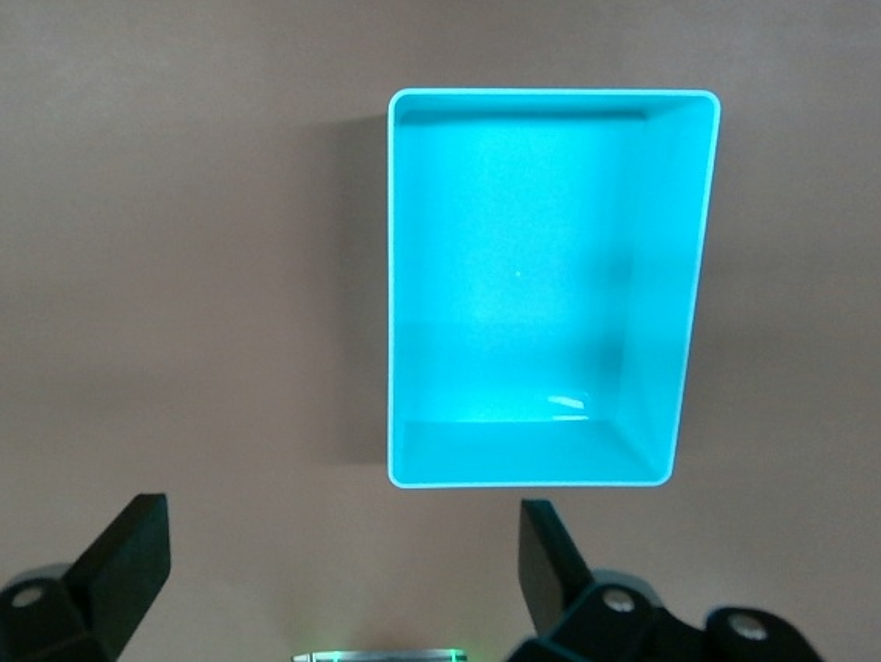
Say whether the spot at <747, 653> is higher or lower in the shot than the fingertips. In the shot, the spot at <747, 653> appears lower than the fingertips.
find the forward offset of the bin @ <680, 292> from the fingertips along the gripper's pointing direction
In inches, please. Approximately 11.1 in.
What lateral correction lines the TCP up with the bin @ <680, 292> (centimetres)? About 22.9 cm right, I think.
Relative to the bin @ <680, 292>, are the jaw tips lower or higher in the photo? The jaw tips are lower in the photo.
